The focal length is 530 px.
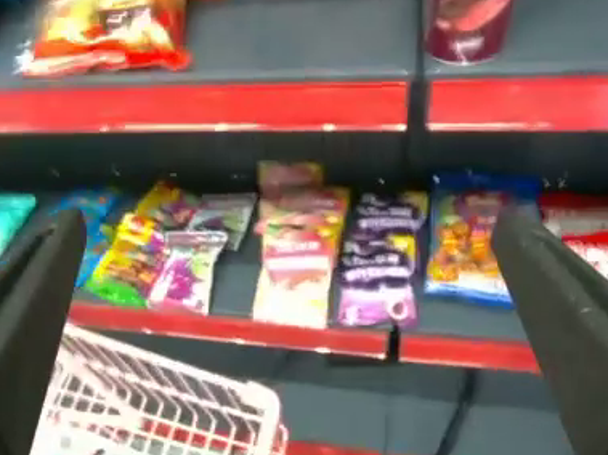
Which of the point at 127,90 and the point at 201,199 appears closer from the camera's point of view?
the point at 127,90

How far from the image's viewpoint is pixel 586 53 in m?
0.434

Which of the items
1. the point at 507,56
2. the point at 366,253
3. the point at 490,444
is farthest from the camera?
the point at 490,444

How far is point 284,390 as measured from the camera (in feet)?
3.579

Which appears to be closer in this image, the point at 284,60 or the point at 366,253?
the point at 284,60

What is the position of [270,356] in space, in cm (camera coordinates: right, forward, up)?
(-7.4, 113.0, -28.2)

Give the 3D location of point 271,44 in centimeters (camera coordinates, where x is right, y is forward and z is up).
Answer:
(-3.1, 50.0, 17.2)

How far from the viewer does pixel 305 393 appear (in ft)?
3.559

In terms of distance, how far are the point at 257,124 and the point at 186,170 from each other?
1.753 feet

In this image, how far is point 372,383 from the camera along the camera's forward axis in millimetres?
1090

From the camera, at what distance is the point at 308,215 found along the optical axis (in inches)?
33.62

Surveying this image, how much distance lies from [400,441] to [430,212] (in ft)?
1.560

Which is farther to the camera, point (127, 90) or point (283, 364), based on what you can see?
point (283, 364)

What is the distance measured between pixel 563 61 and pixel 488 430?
2.645 feet

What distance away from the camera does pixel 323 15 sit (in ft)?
1.742

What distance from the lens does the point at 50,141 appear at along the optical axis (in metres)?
0.955

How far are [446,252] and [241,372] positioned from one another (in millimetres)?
554

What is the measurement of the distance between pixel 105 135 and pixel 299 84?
0.585m

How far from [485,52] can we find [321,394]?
814 mm

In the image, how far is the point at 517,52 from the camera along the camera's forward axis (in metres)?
0.447

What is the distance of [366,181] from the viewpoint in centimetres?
93.7

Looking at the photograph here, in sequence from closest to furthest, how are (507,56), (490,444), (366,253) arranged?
(507,56), (366,253), (490,444)

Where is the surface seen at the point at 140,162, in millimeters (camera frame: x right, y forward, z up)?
(-308, 971, 122)
